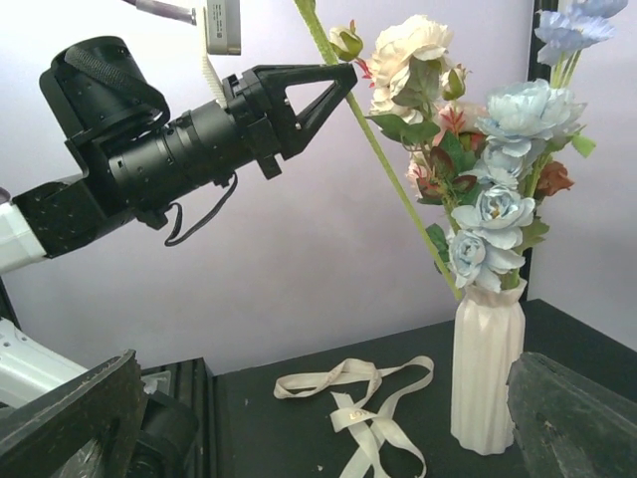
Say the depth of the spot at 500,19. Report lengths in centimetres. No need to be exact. Roughly 72 centimetres.
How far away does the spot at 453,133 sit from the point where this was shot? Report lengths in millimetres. Roughly 378 millimetres.
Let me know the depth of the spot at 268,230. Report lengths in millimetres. Roughly 725 millimetres.
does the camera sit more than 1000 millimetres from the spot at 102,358 No.
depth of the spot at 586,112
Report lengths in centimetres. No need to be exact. Roughly 69 centimetres.
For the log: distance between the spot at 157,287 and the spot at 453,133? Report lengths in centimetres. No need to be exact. Roughly 56 centimetres.
